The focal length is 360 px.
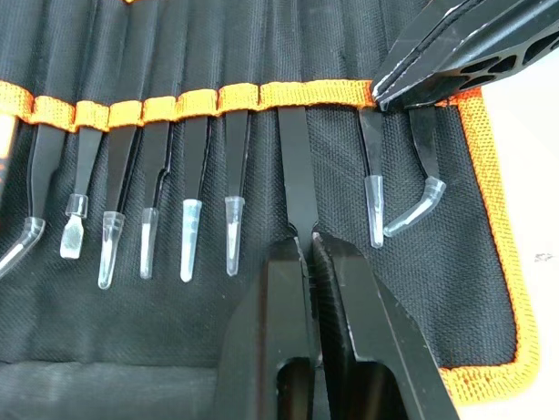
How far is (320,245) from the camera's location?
0.094m

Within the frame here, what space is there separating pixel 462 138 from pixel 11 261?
153 mm

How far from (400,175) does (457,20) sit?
0.154ft

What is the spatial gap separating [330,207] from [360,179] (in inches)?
0.55

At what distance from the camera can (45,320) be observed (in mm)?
112

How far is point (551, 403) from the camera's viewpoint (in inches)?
3.48

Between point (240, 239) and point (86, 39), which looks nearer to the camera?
point (240, 239)

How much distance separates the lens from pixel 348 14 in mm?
137

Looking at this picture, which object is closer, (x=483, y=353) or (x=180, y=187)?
(x=483, y=353)

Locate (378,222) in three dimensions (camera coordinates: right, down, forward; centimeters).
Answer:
(3.0, 0.4, 11.0)

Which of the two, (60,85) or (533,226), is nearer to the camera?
(533,226)

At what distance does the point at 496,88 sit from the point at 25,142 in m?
0.164

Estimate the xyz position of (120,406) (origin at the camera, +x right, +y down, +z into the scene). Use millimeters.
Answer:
(-44, 55, 98)

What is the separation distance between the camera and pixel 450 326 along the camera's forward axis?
0.099 meters

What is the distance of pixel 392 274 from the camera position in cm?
10.6

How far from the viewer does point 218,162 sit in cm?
12.2

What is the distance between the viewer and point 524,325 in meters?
0.096

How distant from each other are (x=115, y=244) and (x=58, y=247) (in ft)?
0.068

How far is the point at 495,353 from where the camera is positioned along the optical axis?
3.74 inches

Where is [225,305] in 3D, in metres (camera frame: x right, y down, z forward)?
(-0.016, 0.029, 0.107)

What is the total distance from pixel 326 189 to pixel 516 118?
6.5 cm
